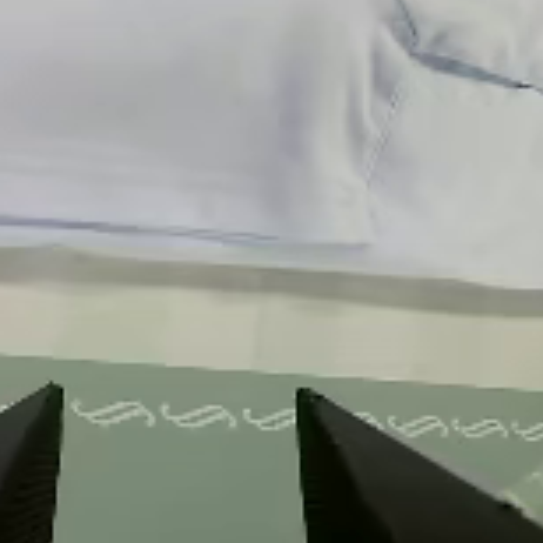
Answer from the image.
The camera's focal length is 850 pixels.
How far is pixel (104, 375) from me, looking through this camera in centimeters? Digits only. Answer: 30.5
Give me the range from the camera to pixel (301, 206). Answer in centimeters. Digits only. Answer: 34.6
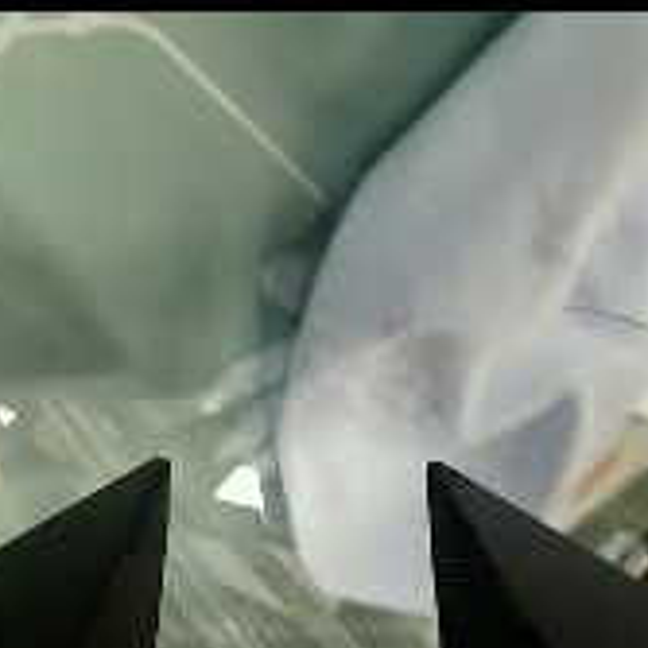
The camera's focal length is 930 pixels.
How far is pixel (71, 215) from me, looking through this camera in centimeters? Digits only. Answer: 14.4
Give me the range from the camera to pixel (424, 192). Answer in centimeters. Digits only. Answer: 20.7
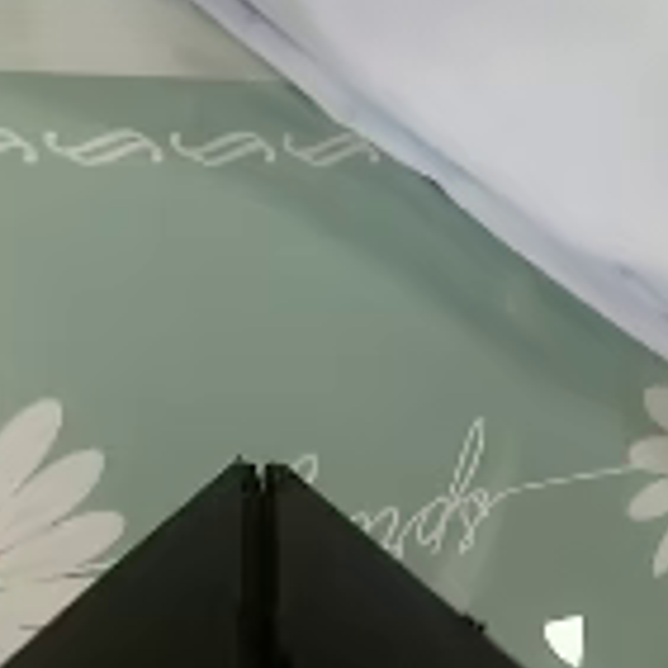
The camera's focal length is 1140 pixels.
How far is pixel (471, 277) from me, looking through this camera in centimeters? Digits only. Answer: 36.5
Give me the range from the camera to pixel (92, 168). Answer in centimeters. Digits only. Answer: 29.3
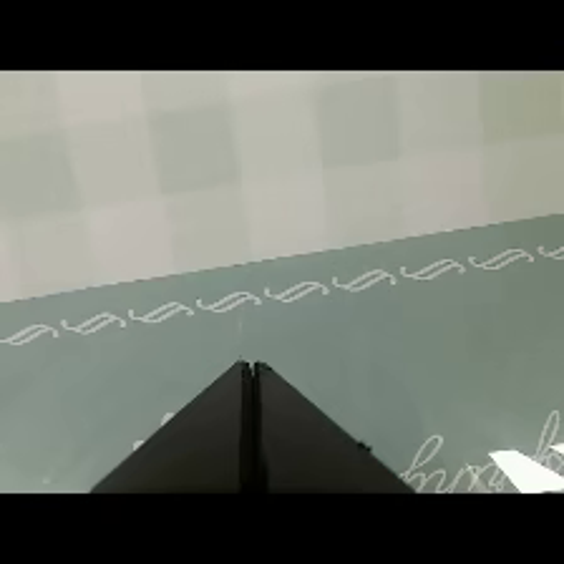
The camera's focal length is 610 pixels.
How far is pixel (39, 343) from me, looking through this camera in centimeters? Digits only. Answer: 31.3
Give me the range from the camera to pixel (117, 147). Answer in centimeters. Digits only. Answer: 29.1
